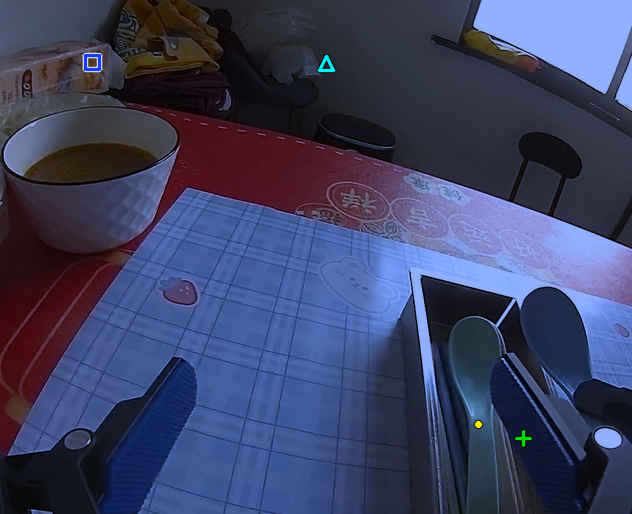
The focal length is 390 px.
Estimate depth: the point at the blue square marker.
I'd say 47.4 centimeters.
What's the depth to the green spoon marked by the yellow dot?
About 20.4 centimeters from the camera.
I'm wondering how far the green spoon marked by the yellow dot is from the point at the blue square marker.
Around 65.7 centimeters, point to point.
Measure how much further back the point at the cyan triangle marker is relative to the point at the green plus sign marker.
The point at the cyan triangle marker is farther by 100.8 centimeters.
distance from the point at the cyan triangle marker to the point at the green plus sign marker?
Estimated: 119.4 centimeters.
